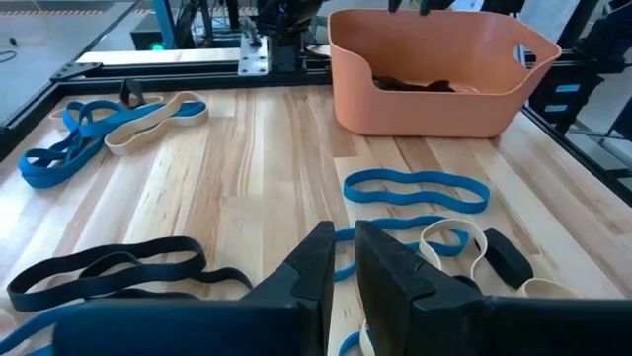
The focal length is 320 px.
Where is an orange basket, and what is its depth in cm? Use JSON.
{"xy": [452, 45], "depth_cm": 51.9}
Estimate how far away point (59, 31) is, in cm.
332.0
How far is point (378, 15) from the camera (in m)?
0.487
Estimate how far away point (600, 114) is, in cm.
204.7
